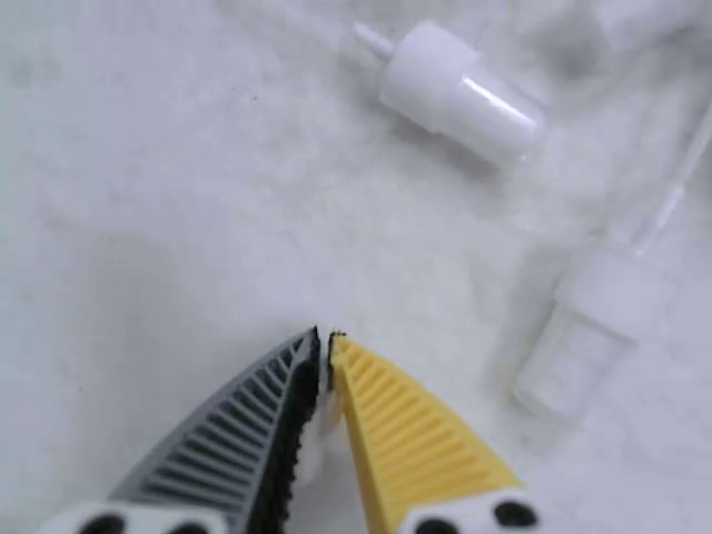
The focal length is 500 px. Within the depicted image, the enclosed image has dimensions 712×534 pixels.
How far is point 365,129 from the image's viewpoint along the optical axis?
14.6 centimetres

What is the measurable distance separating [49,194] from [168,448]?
131 millimetres

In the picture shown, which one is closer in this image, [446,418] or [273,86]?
[446,418]

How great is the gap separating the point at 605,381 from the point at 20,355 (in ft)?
0.611

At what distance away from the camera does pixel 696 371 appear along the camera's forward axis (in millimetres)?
119

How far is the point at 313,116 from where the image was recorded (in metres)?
0.151

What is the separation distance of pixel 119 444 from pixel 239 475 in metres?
0.099

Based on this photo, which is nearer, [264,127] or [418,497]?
[418,497]

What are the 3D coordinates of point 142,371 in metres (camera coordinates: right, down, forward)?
(-0.069, 0.033, 0.161)

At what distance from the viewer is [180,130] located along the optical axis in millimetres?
164

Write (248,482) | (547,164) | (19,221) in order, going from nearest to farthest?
(248,482), (547,164), (19,221)

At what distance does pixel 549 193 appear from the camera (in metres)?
0.131

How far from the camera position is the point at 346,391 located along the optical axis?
0.115m

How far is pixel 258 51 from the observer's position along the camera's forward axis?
15.8 cm

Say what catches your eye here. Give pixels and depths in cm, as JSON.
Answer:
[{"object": "table", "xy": [132, 166], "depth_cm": 16.8}]

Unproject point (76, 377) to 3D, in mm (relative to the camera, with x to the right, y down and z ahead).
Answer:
(-94, 36, 168)

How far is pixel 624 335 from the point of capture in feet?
0.402

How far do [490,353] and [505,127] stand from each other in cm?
5.7
